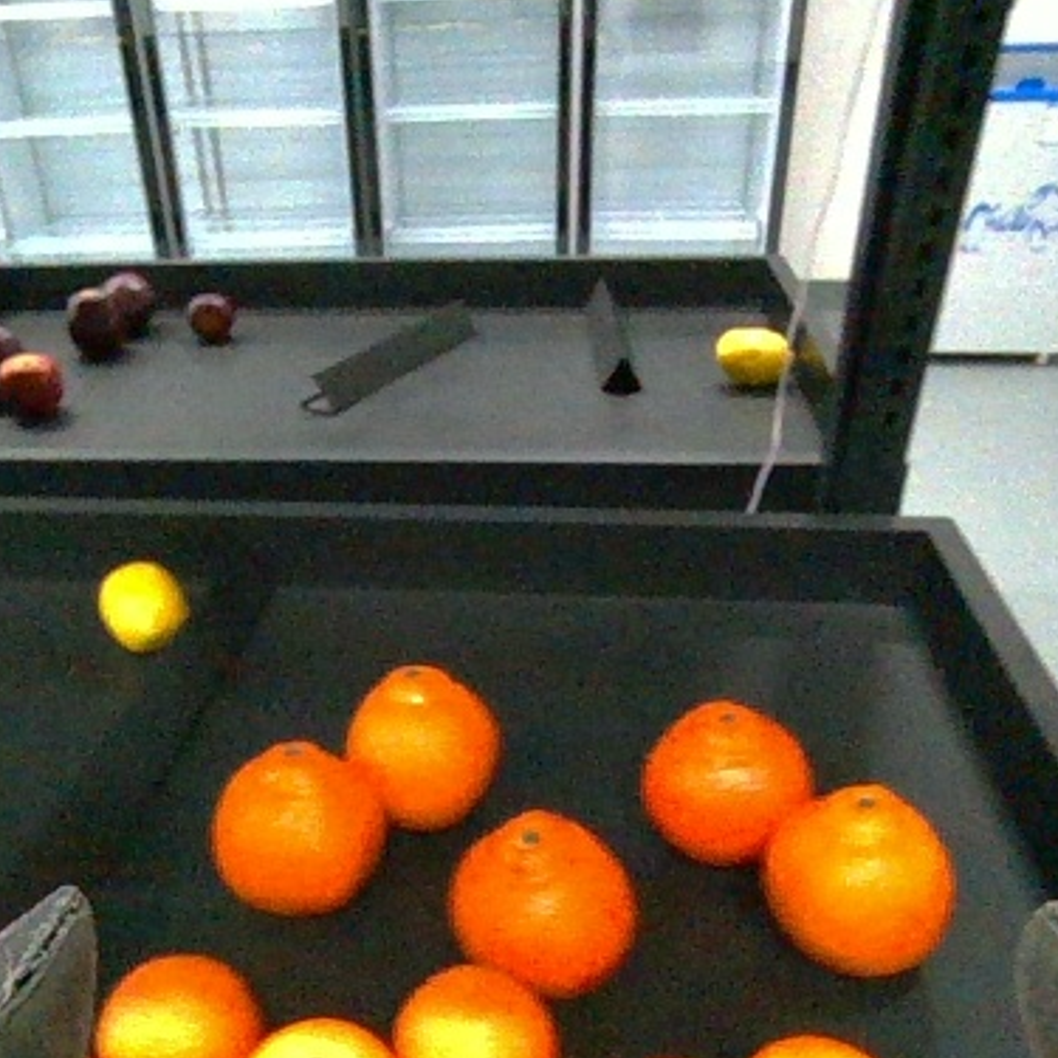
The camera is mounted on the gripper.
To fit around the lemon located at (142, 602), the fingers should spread 7.6 cm.
